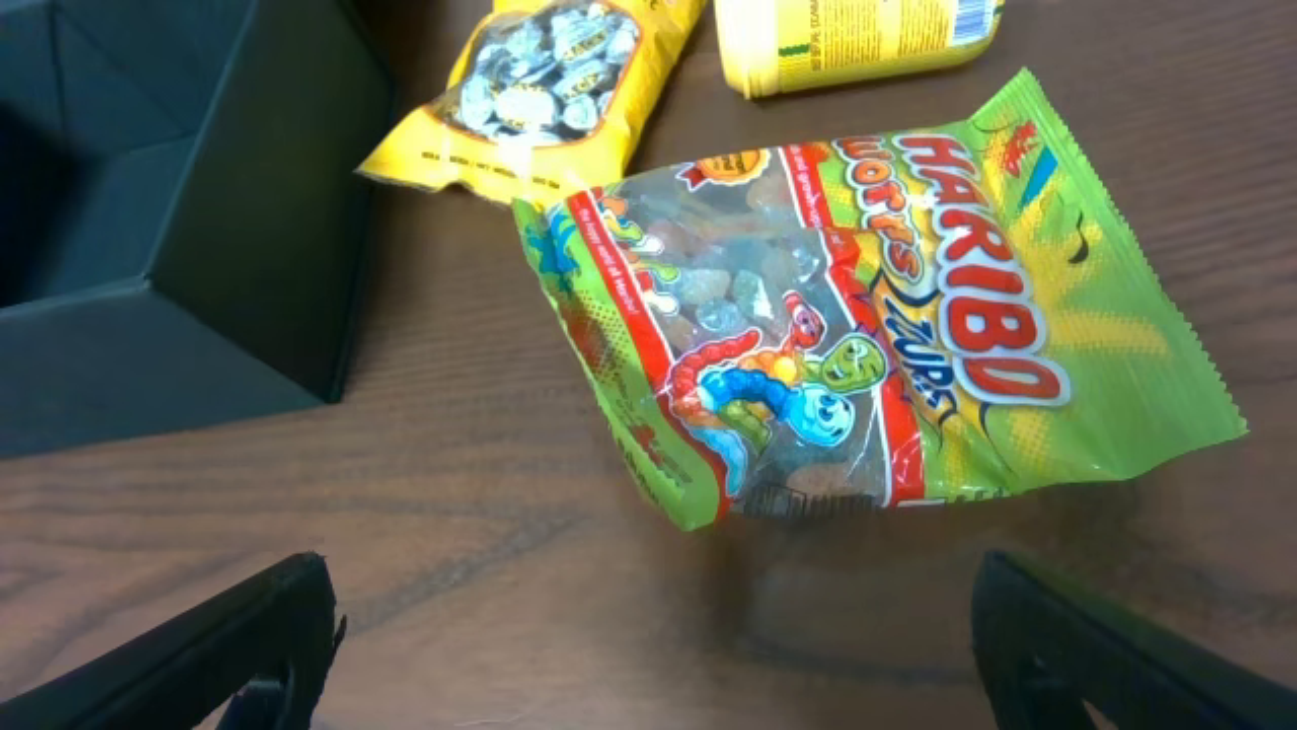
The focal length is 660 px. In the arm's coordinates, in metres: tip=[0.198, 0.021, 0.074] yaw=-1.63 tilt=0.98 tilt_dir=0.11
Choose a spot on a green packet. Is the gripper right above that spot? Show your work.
Green packet: at (876, 325)
Where the gripper would land: (723, 665)
Error right in the image ≈ 0.048 m
Error up in the image ≈ 0.079 m
Image right, in the arm's axes = (cos(yaw), sin(yaw)) = (cos(-1.63), sin(-1.63)) = (-0.059, -0.998)
Image up, in the arm's axes = (-sin(yaw), cos(yaw)) = (0.998, -0.059)
Move = error right × image right + error up × image up = 0.048 × (-0.059, -0.998) + 0.079 × (0.998, -0.059) = (0.076, -0.053) m
Goal = tip + move = (0.198, 0.021) + (0.076, -0.053) = (0.274, -0.032) m
Length of the move = √(0.076² + (-0.053)²) = 0.093 m
Lined up (within 0.02 m)? 0.093 ≥ 0.02, so no
